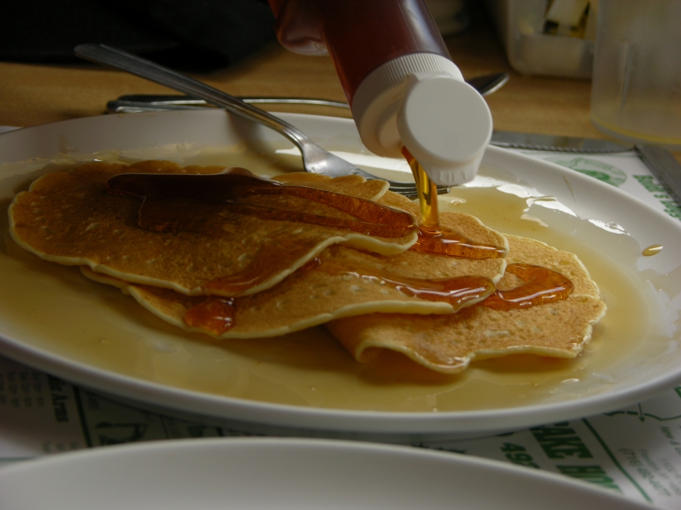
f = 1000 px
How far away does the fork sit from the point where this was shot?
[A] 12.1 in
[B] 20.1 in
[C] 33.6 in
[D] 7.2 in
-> [B]
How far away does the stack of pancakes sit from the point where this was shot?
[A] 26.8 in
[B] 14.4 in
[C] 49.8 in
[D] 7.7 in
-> [B]
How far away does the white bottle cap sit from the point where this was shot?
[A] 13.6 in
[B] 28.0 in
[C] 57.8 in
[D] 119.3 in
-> [A]
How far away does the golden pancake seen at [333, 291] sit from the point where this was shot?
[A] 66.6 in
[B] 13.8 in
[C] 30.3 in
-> [B]
